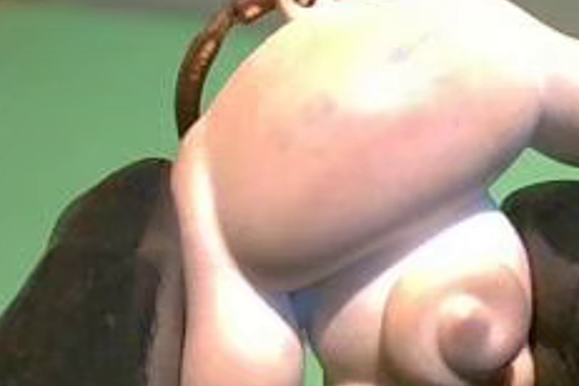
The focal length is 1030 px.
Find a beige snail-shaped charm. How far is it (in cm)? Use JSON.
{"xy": [344, 229], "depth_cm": 8.1}
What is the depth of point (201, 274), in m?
0.082
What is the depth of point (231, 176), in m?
0.085
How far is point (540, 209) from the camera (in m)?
0.084
